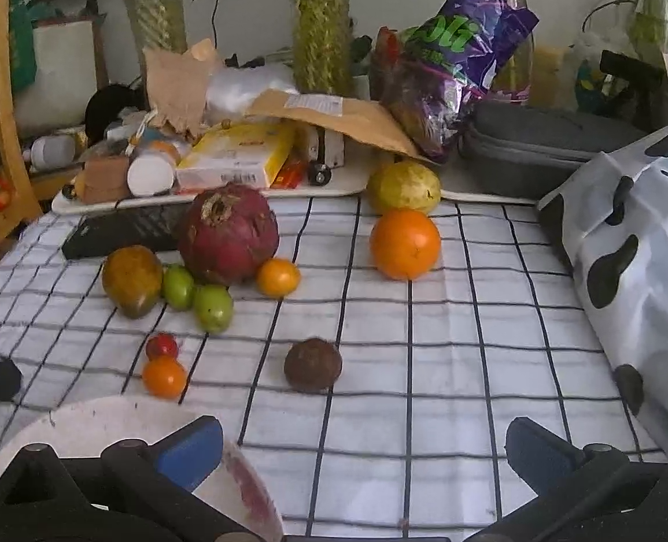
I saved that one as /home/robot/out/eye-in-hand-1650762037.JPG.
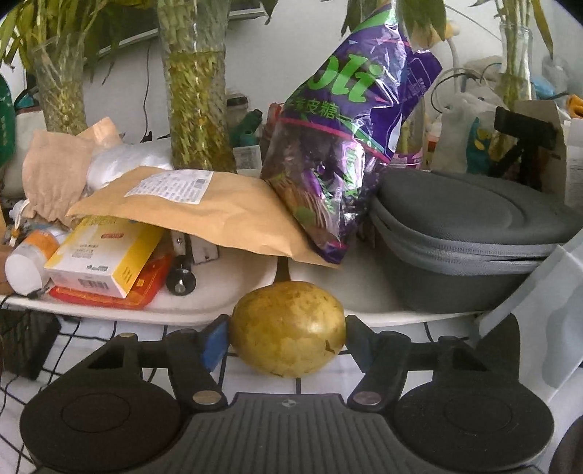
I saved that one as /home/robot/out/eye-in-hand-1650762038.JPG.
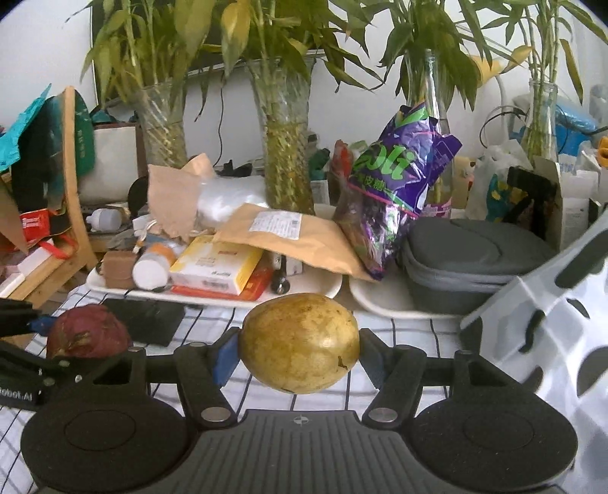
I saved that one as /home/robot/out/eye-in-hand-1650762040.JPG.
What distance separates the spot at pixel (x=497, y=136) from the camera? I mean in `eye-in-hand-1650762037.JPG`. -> Looks like 0.357 m.
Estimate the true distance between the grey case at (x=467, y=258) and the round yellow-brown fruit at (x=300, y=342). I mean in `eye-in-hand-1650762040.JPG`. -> ~0.228 m
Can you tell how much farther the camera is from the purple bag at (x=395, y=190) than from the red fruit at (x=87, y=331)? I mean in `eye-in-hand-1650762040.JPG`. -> The gap is 0.166 m.
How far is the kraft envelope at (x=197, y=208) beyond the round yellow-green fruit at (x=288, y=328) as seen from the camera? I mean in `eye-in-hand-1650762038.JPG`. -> Close to 0.046 m.
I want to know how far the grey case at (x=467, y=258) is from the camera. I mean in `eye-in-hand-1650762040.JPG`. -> About 0.258 m.
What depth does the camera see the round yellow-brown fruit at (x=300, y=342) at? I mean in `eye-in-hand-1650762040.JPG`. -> Somewhere near 0.112 m.
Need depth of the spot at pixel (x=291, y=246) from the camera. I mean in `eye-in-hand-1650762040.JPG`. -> Looks like 0.313 m.
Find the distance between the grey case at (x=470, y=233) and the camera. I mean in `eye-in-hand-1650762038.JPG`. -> 0.131 m or so.
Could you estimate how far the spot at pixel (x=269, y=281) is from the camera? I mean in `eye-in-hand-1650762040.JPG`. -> About 0.378 m.
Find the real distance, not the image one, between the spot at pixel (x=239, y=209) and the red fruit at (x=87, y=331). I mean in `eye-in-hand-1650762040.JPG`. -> They're about 0.286 m apart.
